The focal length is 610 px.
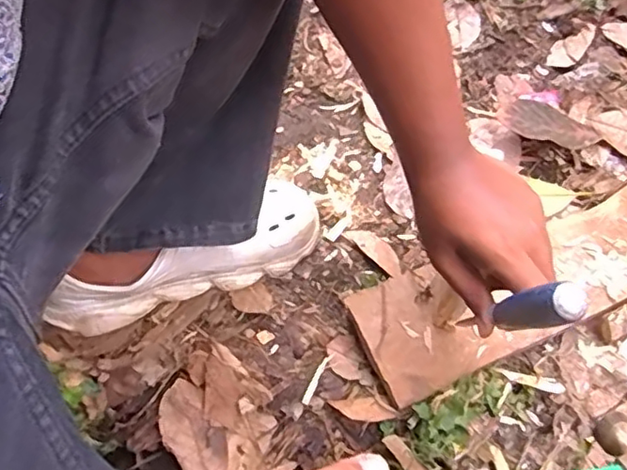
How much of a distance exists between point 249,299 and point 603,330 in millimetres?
352

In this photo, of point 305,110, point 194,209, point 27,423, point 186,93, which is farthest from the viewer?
point 305,110

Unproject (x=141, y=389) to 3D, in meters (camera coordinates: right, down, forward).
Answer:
(-0.149, 0.135, 0.553)

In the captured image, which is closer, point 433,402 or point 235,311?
point 433,402

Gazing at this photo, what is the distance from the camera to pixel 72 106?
1.141ft

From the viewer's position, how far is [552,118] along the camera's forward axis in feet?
2.321

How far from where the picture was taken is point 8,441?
12.19 inches

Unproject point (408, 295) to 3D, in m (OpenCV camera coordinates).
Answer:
(0.092, 0.059, 0.584)

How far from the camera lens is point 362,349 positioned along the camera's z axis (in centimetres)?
58.7

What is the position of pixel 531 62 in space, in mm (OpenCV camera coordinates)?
(290, -229, 779)

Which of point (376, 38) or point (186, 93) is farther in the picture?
point (186, 93)

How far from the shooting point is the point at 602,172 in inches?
26.57

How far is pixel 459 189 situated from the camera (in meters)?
0.408

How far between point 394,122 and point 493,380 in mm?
284

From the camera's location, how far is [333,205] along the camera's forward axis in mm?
687

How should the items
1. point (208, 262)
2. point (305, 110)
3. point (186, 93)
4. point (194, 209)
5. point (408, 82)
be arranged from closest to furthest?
point (408, 82)
point (186, 93)
point (194, 209)
point (208, 262)
point (305, 110)

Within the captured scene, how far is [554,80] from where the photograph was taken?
75.3cm

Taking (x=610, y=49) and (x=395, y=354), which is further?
(x=610, y=49)

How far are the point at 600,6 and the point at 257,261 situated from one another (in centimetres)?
60.9

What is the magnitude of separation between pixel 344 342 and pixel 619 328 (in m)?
0.269

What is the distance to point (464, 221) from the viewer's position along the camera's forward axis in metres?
0.408

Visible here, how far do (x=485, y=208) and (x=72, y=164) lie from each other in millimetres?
261

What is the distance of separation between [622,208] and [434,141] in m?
0.354
